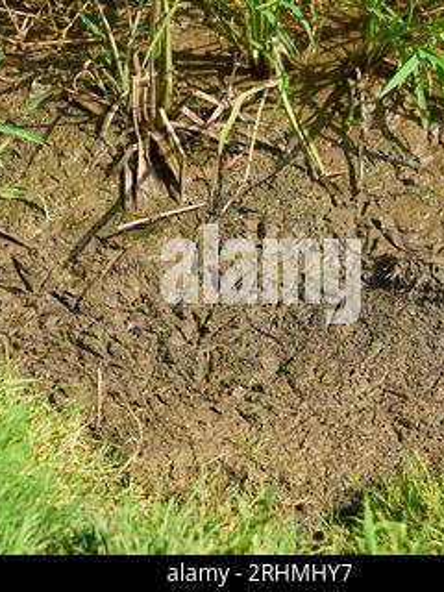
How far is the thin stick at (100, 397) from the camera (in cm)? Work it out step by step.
Opposite edges: (100, 367), (99, 427)
Actual size ≈ 14.2 cm
Size in pixels = √((100 − 99)² + (427 − 367)²) = 60 px
Focal length ≈ 1440 px
Distance = focal length × actual size ÷ size in pixels = 1440 × 14.2 ÷ 60 = 340.8 cm
